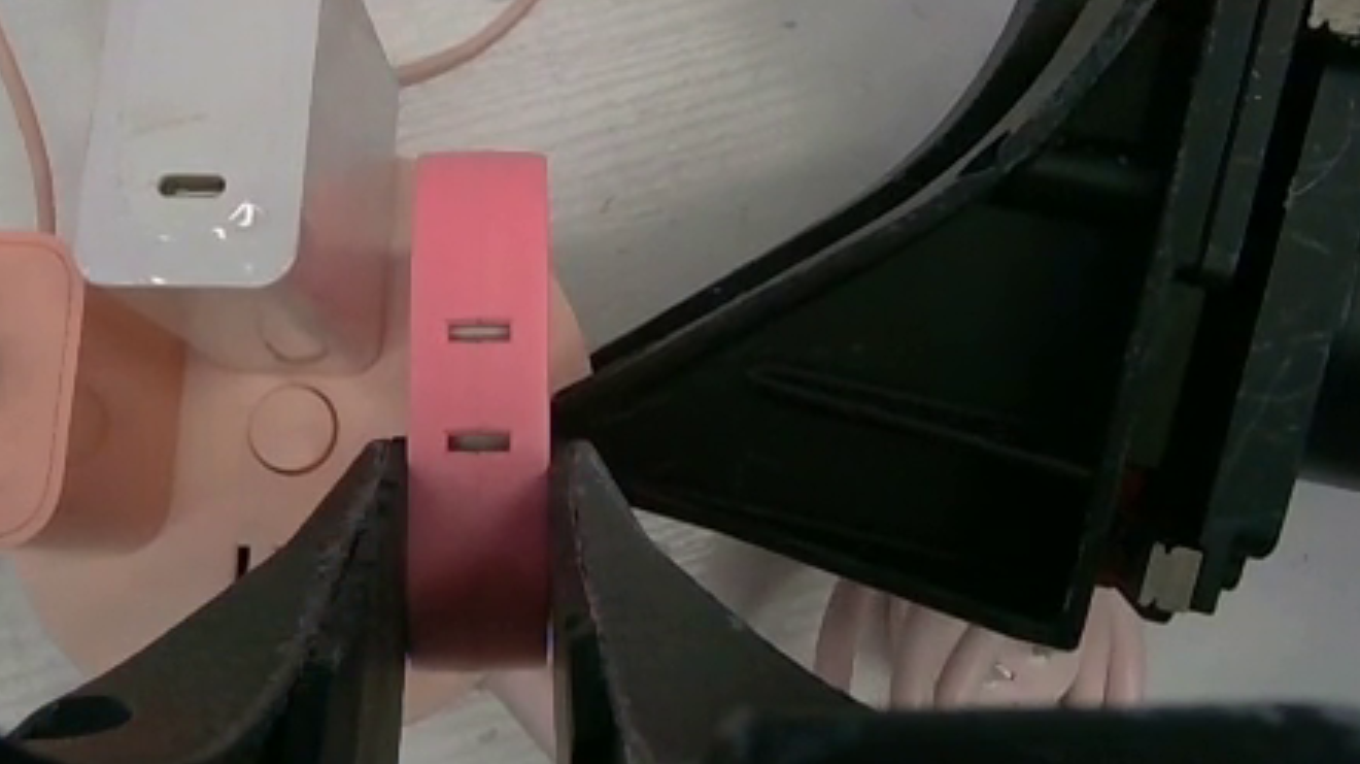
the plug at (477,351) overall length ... 0.06 m
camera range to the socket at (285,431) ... 0.18 m
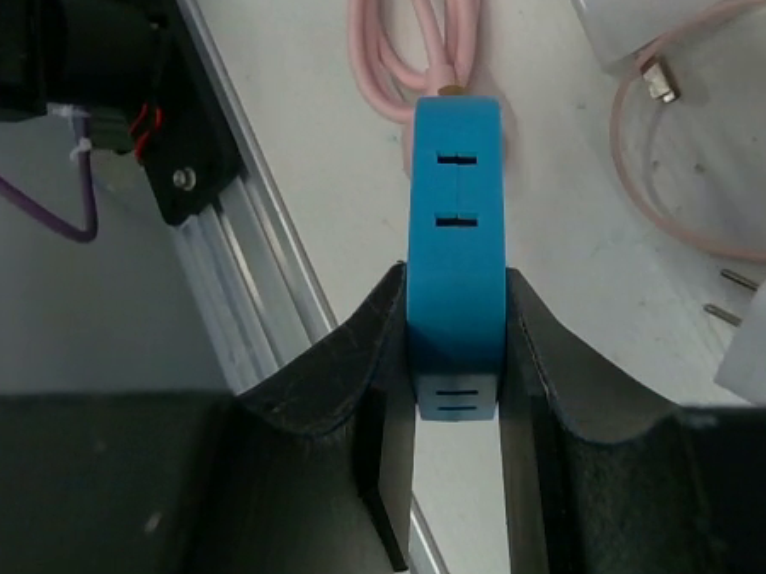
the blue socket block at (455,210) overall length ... 0.06 m
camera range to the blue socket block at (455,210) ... 0.12 m
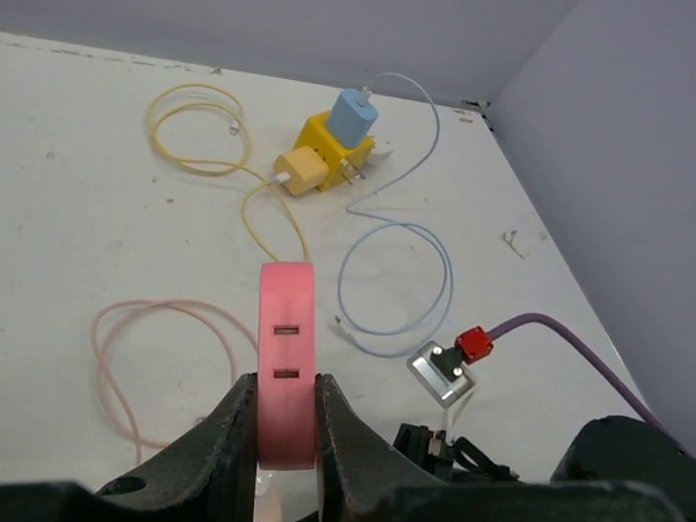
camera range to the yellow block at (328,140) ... 0.51 m
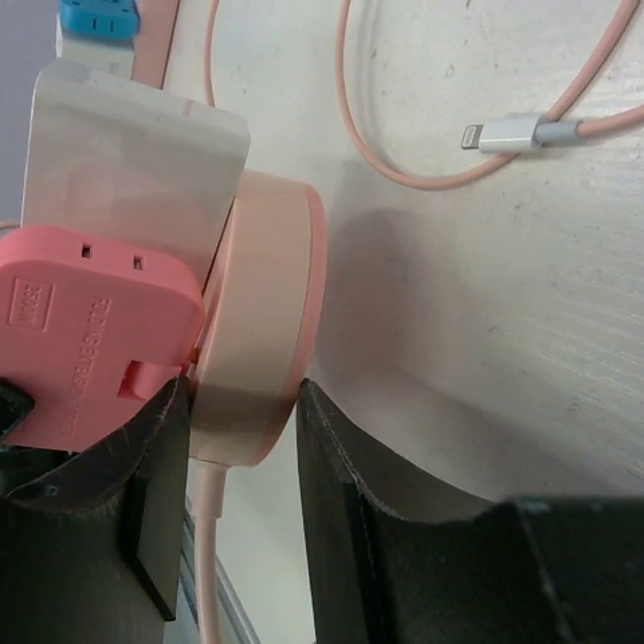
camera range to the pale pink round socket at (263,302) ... 0.14 m
